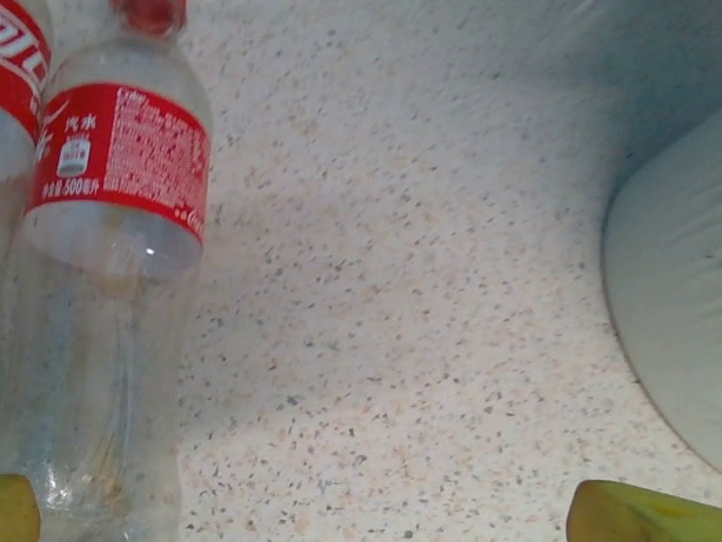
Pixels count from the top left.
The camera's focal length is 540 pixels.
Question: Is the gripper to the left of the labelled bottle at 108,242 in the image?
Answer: No.

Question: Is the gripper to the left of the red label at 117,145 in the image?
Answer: No.

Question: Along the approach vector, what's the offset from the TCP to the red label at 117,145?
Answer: 108 millimeters.

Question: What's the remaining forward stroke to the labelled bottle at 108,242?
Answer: 101 millimeters.

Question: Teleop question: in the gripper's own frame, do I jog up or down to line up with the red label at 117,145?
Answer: Up.

